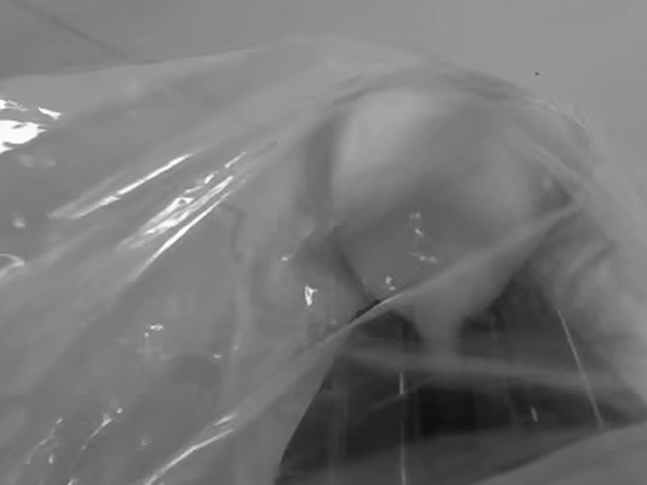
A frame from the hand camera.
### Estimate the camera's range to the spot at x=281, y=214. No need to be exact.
12 cm

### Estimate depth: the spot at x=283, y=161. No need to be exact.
12 cm

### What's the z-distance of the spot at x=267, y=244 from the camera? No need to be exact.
12 cm

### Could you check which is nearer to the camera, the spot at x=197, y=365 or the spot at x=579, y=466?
the spot at x=579, y=466

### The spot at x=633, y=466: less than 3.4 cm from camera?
no

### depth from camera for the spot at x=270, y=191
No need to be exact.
12 cm

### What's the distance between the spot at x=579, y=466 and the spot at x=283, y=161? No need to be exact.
7 cm

